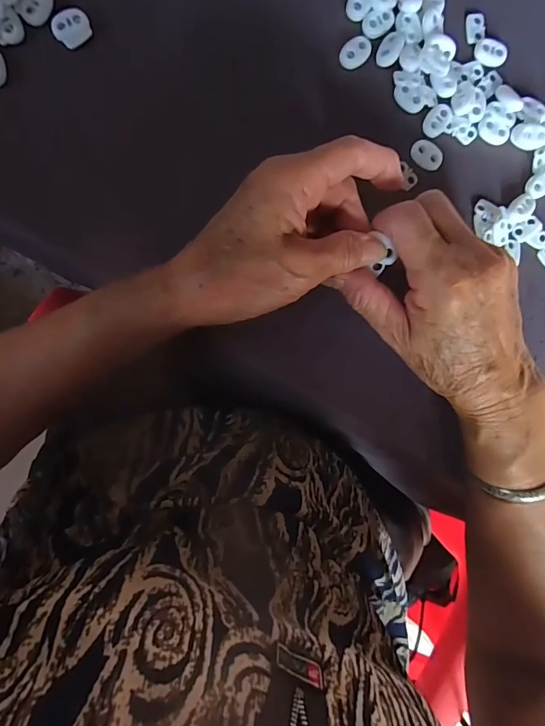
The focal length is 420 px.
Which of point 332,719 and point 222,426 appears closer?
point 332,719

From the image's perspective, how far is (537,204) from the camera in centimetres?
29.2

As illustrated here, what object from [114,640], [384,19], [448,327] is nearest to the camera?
[114,640]

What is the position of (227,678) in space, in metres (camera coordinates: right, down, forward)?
(-0.018, 0.128, 0.170)

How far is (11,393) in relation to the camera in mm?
218

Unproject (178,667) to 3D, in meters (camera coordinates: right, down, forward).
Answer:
(-0.036, 0.118, 0.162)

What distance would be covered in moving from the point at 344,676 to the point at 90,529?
6.39 inches

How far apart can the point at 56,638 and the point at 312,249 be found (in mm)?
199

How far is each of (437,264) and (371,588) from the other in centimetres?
22.4

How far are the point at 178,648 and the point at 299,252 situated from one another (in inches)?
7.08

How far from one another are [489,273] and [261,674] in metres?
0.214

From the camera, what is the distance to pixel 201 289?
19.7 centimetres

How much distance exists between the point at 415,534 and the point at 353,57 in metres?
0.389

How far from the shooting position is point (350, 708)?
189 millimetres

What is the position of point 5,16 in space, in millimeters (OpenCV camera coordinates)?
(-158, -204, 245)

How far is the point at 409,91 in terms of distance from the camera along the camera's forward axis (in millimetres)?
275

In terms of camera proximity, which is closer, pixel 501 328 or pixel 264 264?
pixel 264 264

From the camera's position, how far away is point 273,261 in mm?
197

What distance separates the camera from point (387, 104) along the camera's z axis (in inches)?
10.95

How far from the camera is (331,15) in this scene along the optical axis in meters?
0.268

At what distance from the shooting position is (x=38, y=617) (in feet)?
0.561

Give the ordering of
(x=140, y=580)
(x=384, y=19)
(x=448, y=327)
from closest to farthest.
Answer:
(x=140, y=580), (x=448, y=327), (x=384, y=19)

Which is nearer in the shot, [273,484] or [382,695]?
[382,695]
